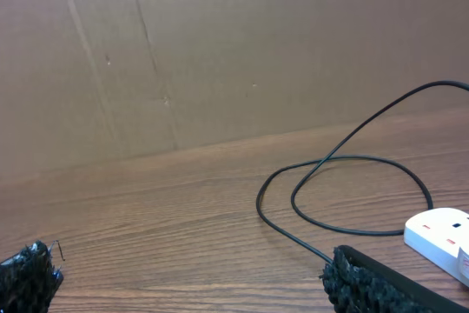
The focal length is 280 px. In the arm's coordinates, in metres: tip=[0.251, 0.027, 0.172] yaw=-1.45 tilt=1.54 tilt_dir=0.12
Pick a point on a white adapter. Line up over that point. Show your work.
White adapter: at (440, 229)
Spot straight below the gripper: below the picture
Gap right in the picture ~ 0.208 m
Gap up in the picture ~ 0.145 m
Picture right, in the arm's axes = (cos(yaw), sin(yaw)) = (cos(-1.45), sin(-1.45)) = (0.121, -0.993)
Picture up, in the arm's axes = (-sin(yaw), cos(yaw)) = (0.993, 0.121)
Move = gap right * picture right + gap up * picture up = 0.208 * (0.121, -0.993) + 0.145 * (0.993, 0.121) = (0.169, -0.189) m
Goal = tip + move = (0.251, 0.027) + (0.169, -0.189) = (0.420, -0.162) m
Length of the move = sqrt(0.169**2 + (-0.189)**2) = 0.254 m
Lined up before moving (within 0.02 m)? 0.254 >= 0.02, so no
